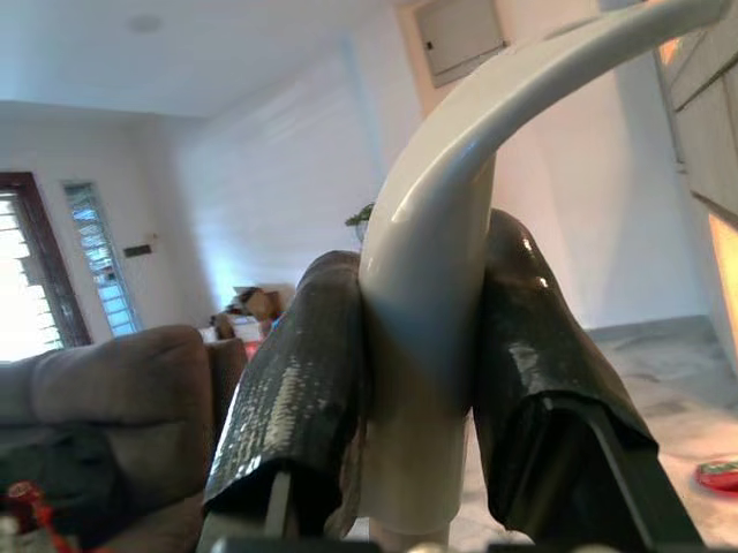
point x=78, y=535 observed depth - 876 mm.
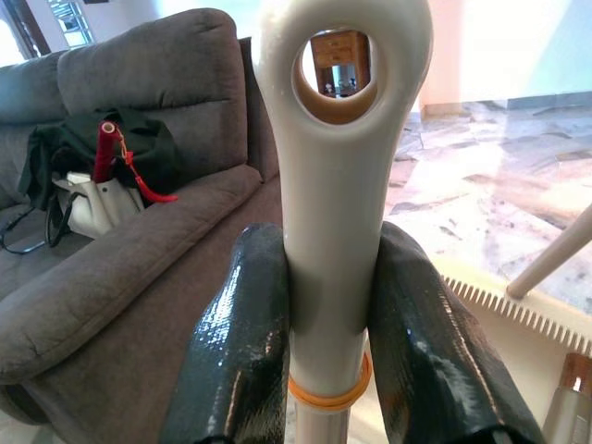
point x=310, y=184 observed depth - 69 mm.
